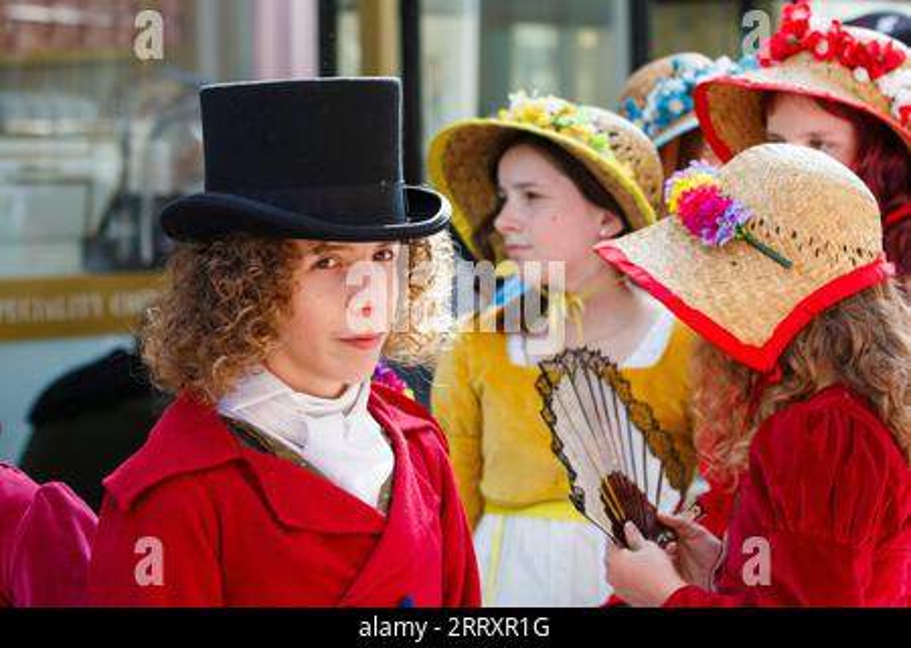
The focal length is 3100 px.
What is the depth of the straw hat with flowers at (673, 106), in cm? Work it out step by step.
Edge pixels: (747, 54), (659, 149)
Actual span ≈ 35.3 cm
Apparent span = sqrt((747 - 659)^2 + (149 - 54)^2) = 129 px
Depth = focal length * actual span / apparent span = 3100 * 35.3 / 129 = 848.3 cm
